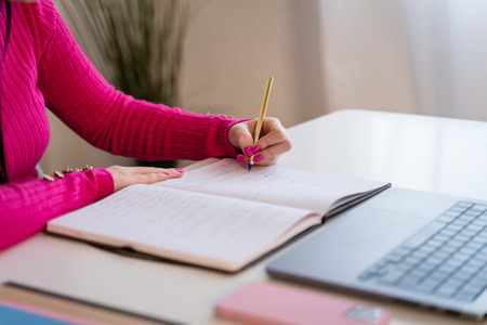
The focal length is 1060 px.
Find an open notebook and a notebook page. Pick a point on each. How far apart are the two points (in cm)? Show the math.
Open notebook: pixel (216, 213), depth ≈ 103.4 cm
Notebook page: pixel (184, 222), depth ≈ 101.4 cm
Gap in the image plane ≈ 3.1 cm
Depth gap = 103.4 - 101.4 = 2.0 cm
Distance = sqrt(gap in the image plane^2 + depth gap^2) = sqrt(3.1^2 + 2.0^2) = 3.7 cm
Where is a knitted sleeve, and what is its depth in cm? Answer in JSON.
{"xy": [122, 111], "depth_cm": 139.9}
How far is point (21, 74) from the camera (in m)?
1.243
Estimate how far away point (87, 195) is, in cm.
108.4
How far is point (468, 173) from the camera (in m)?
1.261
